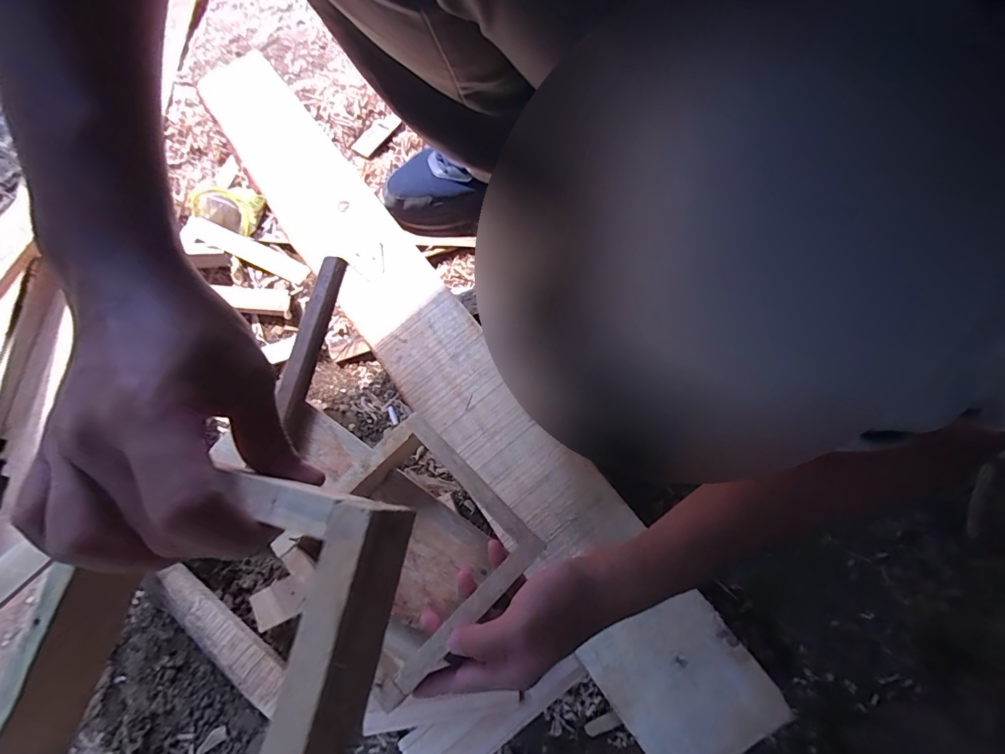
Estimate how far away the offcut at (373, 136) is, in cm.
64.6
